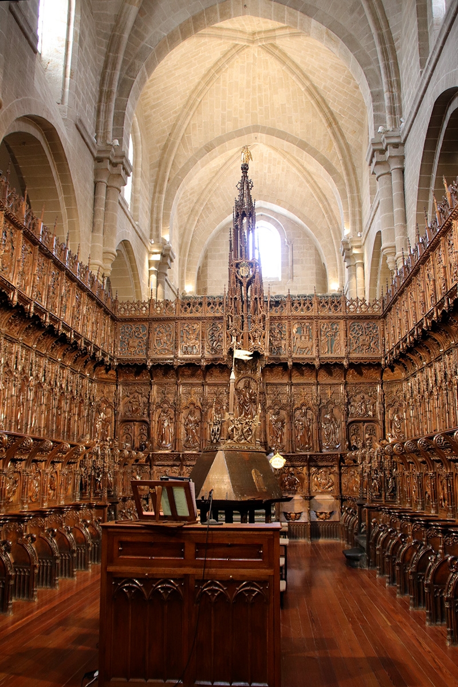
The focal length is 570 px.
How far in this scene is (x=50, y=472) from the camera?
11.4 metres

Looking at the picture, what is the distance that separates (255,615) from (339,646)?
1.70 meters

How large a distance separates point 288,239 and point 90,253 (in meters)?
17.3

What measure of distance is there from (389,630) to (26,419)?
25.8ft

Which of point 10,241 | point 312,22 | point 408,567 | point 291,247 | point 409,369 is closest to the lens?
point 408,567

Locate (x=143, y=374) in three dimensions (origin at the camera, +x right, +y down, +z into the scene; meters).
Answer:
(-2.49, 0.91, 16.83)

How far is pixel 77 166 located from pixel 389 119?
9009mm

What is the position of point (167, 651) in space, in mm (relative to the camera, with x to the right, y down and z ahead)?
(-463, 2320, 4320)

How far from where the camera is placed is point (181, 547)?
450 cm

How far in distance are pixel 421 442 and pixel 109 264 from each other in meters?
11.1

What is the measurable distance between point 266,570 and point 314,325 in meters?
12.3

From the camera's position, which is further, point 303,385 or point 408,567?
point 303,385

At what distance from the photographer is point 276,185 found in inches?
1198

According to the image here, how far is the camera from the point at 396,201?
1647 cm

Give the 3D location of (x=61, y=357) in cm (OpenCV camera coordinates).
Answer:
(-384, 32, 1317)

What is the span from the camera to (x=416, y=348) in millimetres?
12852

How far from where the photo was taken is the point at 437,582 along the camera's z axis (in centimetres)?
644

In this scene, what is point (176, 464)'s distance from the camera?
1616cm

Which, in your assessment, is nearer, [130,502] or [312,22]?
[130,502]

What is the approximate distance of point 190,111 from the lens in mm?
23766

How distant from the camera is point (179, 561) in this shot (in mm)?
4457

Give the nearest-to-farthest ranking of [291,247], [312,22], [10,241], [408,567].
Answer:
[408,567]
[10,241]
[312,22]
[291,247]

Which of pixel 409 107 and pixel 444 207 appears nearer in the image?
pixel 444 207
